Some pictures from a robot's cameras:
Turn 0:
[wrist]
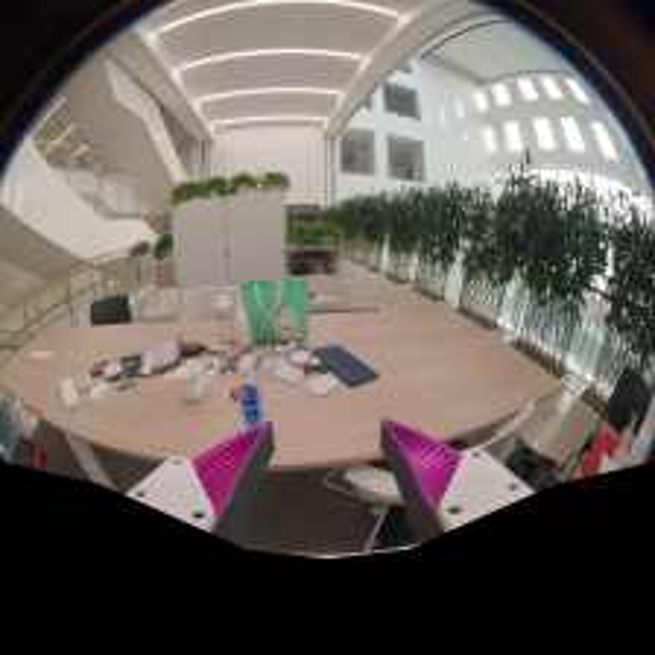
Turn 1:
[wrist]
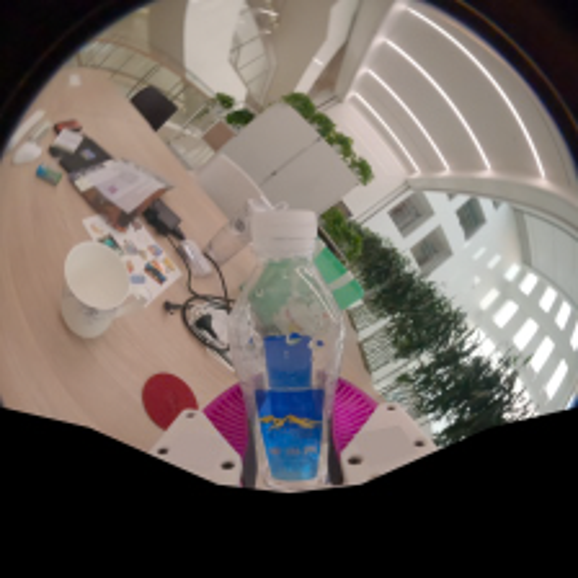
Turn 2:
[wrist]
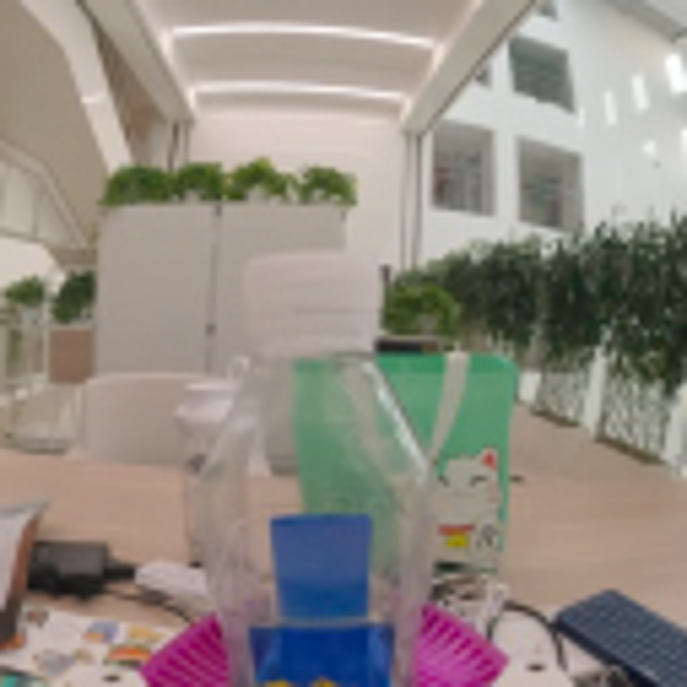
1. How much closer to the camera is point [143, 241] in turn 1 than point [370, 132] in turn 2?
6.5 m.
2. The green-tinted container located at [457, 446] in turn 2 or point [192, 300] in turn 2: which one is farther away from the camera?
Point [192, 300] in turn 2.
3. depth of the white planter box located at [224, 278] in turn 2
2.7 m.
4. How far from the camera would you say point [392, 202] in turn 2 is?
6.9 m.
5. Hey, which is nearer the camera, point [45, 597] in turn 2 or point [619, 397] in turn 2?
Point [45, 597] in turn 2.
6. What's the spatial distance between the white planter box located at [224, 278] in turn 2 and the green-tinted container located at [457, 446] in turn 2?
2.4 m.
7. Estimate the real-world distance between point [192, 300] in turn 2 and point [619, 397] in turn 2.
2.8 m.
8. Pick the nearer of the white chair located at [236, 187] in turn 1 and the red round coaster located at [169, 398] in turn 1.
The red round coaster.
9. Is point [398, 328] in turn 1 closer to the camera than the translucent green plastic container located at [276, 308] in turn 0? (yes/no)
No.
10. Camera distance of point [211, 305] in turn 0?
1.4 m.
